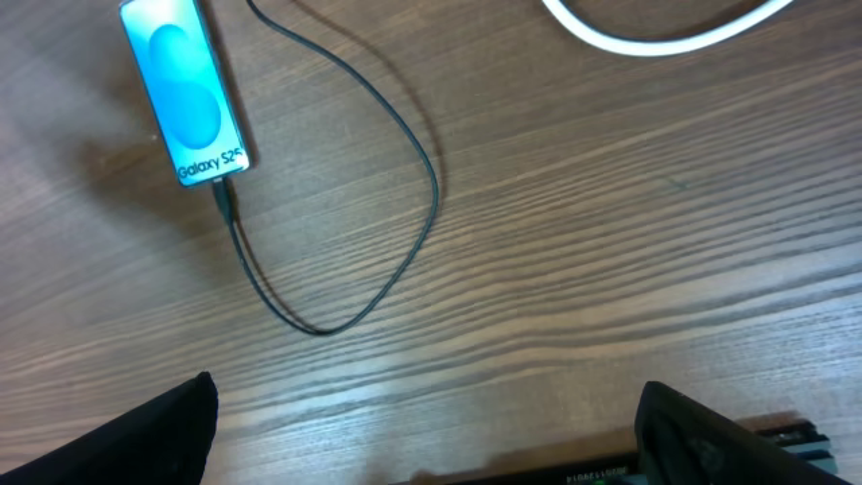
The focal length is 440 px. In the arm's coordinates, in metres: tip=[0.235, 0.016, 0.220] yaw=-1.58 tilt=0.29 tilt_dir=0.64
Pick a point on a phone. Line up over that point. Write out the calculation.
Phone: pixel (163, 22)
Spot straight below the gripper: (485, 225)
Offset right in the picture ≈ -0.246 m
Offset up in the picture ≈ 0.151 m
Picture right, in the arm's axes = (cos(yaw), sin(yaw)) = (cos(-1.58), sin(-1.58)) = (-0.009, -1.000)
Picture up, in the arm's axes = (-sin(yaw), cos(yaw)) = (1.000, -0.009)
Move = offset right × picture right + offset up × picture up = -0.246 × (-0.009, -1.000) + 0.151 × (1.000, -0.009) = (0.153, 0.245) m
Target = tip + move = (0.235, 0.016) + (0.153, 0.245) = (0.388, 0.261) m
Distance to move = √(0.153² + 0.245²) = 0.289 m
Lined up before moving (within 0.02 m)? 0.289 ≥ 0.02, so no
